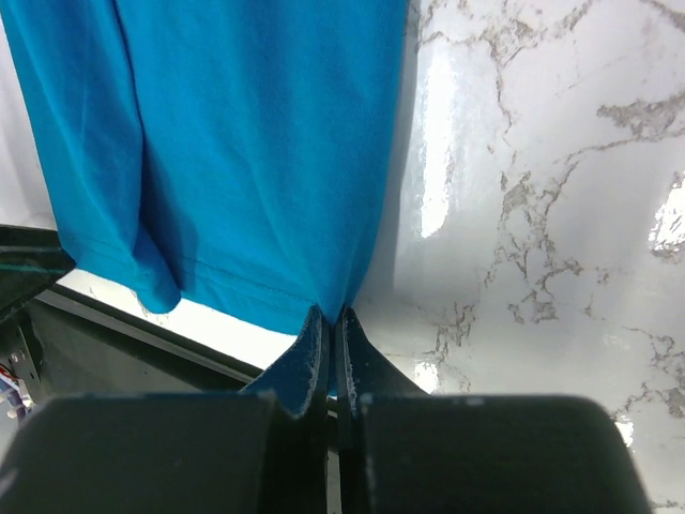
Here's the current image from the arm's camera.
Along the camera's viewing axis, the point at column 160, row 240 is 20 centimeters out.
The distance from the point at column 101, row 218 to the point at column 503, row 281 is 20 centimeters.
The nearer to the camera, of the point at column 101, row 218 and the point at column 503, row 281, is the point at column 503, row 281.
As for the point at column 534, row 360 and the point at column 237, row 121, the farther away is the point at column 237, row 121.
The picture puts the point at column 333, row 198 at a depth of 13 centimeters.
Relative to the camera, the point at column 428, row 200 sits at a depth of 12 centimeters.
